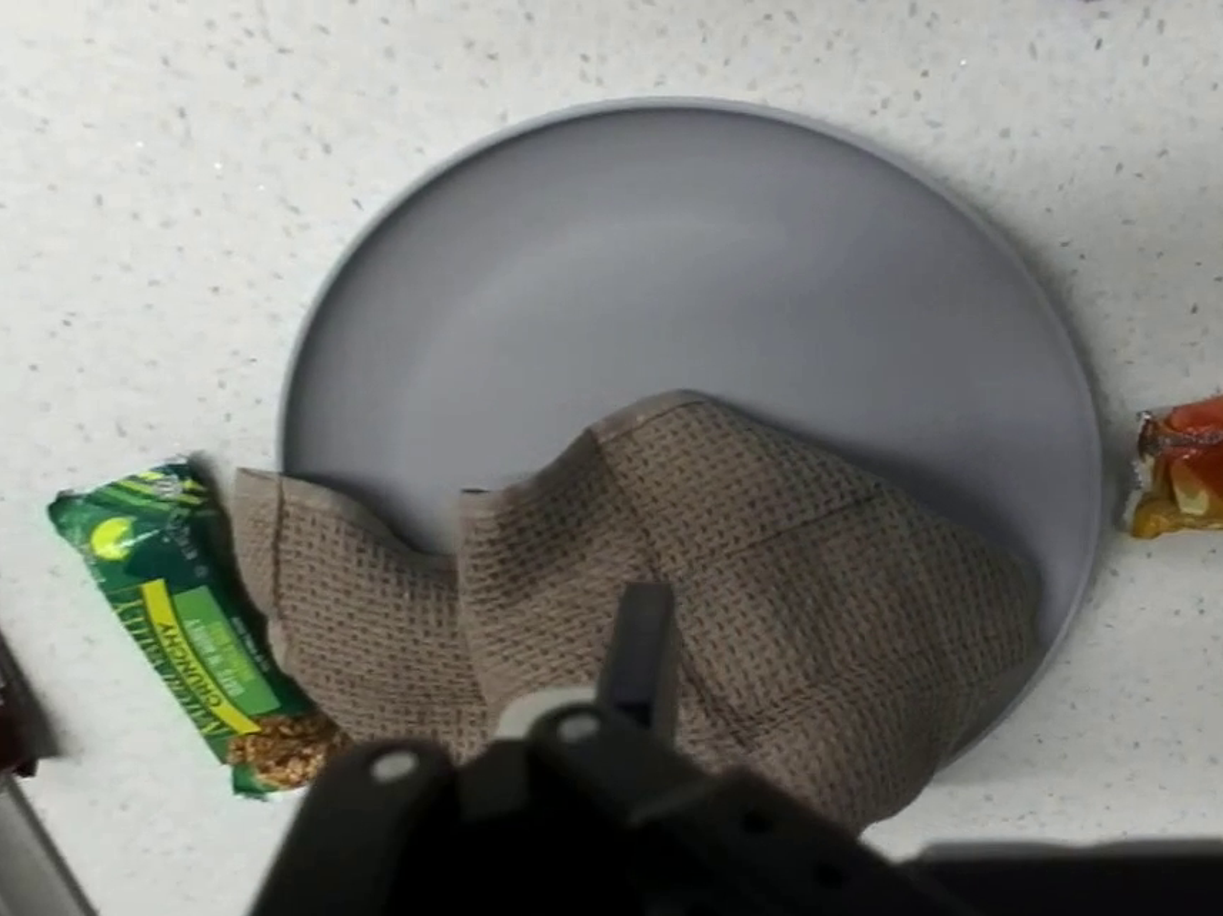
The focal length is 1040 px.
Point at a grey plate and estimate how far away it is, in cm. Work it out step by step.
Pixel: (658, 244)
Endpoints: (325, 288), (1091, 402)
Span in the image = √((1091 - 325)² + (402 - 288)²) = 774 px
Real span ≈ 23.3 cm
Distance = focal length × real span / span in the image = 1040 × 23.3 / 774 = 31.3 cm
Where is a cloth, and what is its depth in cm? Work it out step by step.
Pixel: (855, 611)
Endpoints: (233, 518), (1033, 654)
Span in the image = √((1033 - 233)² + (654 - 518)²) = 811 px
Real span ≈ 26.3 cm
Distance = focal length × real span / span in the image = 1040 × 26.3 / 811 = 33.7 cm
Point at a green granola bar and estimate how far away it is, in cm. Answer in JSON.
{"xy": [144, 532], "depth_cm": 34.0}
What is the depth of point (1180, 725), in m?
0.392
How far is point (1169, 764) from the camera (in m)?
0.401
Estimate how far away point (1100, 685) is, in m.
0.385
